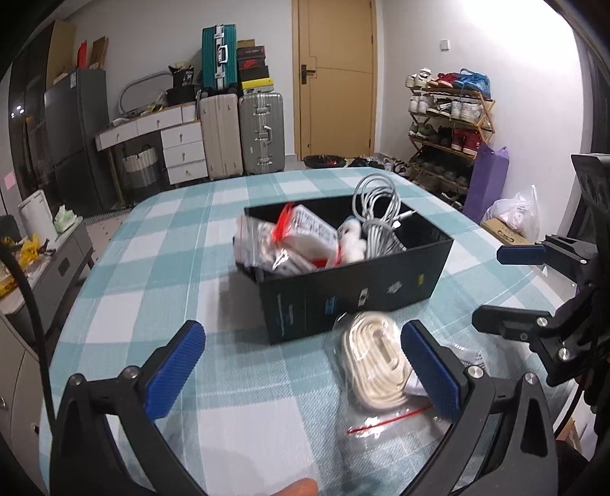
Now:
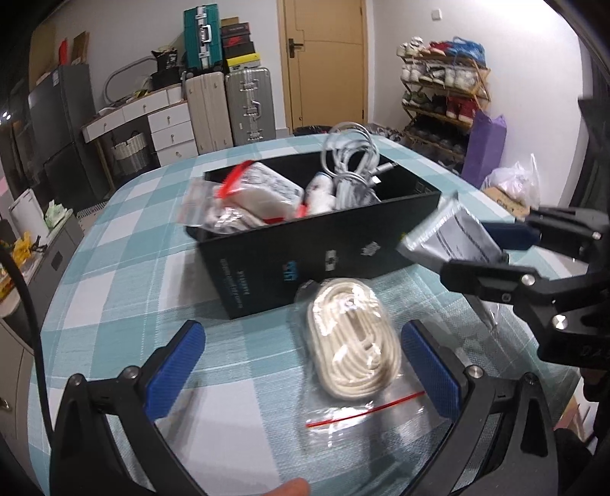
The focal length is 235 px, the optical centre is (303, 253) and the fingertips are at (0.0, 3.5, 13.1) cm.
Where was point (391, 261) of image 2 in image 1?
[409, 296]
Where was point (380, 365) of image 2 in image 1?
[403, 382]
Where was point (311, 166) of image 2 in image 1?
[340, 209]
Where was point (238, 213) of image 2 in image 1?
[287, 254]
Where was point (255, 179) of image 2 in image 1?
[303, 225]
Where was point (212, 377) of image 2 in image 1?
[257, 396]
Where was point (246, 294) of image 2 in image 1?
[291, 324]
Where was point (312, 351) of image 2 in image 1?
[348, 372]
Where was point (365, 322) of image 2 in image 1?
[390, 348]
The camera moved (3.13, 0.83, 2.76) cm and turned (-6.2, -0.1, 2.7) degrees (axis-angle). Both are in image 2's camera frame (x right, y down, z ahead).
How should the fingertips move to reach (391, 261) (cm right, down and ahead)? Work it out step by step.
Same point in image 1: (409, 296)
Lens distortion: too large to triangulate
Depth by eye ≈ 18.7 cm
Right of the camera ≈ 7.4 cm
Down from the camera ≈ 0.6 cm
Offset = (right, down, depth) - fingertips = (7.4, 0.6, 18.7) - (0.0, 3.5, 13.1) = (7.4, -2.9, 5.6) cm
If I closed now, would that point be between the fingertips? no
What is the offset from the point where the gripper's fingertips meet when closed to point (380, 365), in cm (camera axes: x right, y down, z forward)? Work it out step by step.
Same point in image 1: (403, 382)
Lens distortion: too large to triangulate
Depth by eye ≈ 12.1 cm
Right of the camera ≈ 4.5 cm
Down from the camera ≈ 6.5 cm
Offset = (right, down, depth) - fingertips = (4.5, 6.5, 12.1) - (0.0, 3.5, 13.1) = (4.5, 3.0, -1.0) cm
If I closed now, would that point be between the fingertips? no
